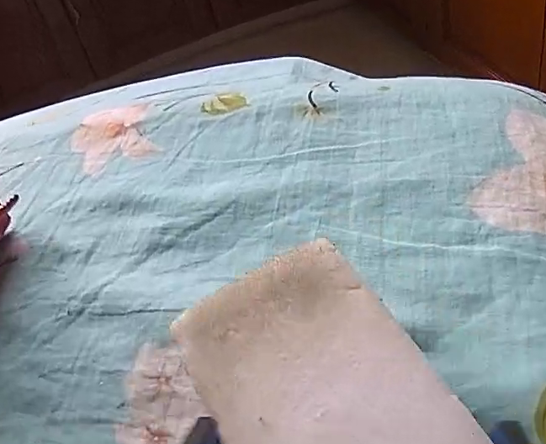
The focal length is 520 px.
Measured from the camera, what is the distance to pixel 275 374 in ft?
0.36

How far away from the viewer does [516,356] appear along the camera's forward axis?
4.89 inches

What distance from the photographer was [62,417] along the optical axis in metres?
0.15

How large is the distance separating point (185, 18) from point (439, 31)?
686 millimetres

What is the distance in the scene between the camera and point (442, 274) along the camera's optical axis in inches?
5.93

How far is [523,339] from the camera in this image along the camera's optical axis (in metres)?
0.13

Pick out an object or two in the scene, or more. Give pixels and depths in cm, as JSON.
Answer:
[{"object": "white foam block", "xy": [335, 415], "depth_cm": 10.1}]

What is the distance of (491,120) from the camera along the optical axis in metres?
0.19

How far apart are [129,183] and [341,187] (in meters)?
0.10

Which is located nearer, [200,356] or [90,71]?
[200,356]

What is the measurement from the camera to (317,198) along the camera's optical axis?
18.9cm

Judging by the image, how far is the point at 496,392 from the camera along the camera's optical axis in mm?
119

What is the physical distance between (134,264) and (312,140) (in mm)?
87

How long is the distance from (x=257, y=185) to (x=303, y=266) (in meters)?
0.08

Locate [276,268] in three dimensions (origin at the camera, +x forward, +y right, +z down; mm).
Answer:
(129, 1, 12)

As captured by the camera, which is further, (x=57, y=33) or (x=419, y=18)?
(x=57, y=33)

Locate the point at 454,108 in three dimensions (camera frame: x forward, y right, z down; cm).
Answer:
(20.2, 7.3, -4.8)

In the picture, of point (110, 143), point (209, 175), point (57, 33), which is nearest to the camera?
point (209, 175)
